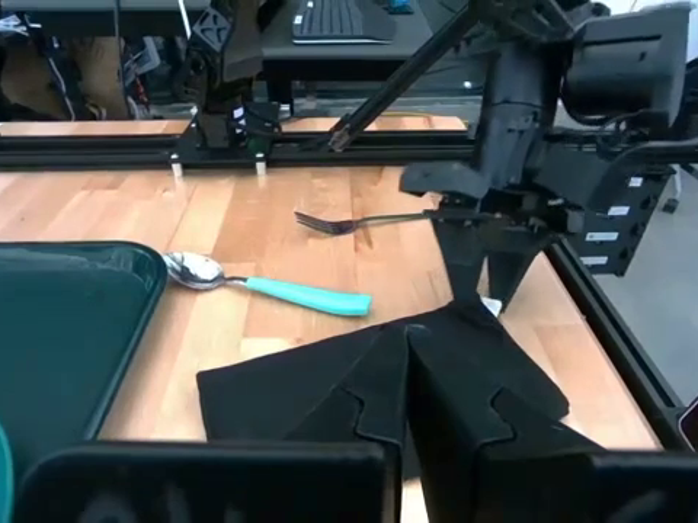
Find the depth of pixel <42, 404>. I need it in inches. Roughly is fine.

12

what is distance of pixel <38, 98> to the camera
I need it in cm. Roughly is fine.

216

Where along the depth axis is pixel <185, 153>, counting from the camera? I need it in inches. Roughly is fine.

24

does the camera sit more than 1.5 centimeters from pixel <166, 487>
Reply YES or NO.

YES

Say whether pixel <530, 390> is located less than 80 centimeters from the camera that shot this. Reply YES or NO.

YES

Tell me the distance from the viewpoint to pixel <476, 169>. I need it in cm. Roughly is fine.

33

